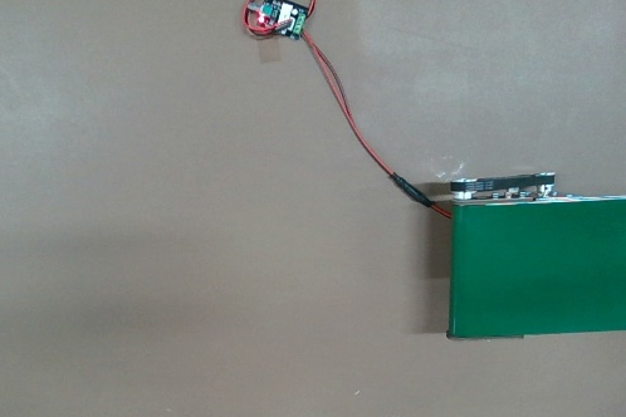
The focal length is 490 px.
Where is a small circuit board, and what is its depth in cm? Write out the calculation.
Location: (282, 13)
Edges: (259, 7), (303, 24)
Size in pixels = √((303 − 259)² + (24 − 7)²) = 47 px
Real size ≈ 5.1 cm
Depth = focal length × real size / size in pixels = 490 × 5.1 / 47 = 53.2 cm
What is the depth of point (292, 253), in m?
0.596
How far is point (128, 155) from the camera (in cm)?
57.4
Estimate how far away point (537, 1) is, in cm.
52.8
